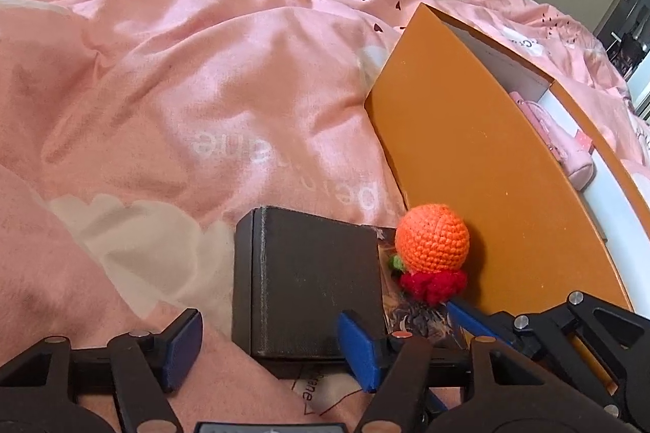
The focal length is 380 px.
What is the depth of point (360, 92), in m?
0.31
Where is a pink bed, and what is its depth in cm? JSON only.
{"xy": [177, 101], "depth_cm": 23.5}
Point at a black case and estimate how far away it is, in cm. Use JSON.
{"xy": [310, 285], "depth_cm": 17.6}
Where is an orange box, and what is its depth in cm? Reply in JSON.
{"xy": [489, 173], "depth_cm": 19.0}
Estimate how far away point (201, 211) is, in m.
0.21
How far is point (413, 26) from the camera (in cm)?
25.6
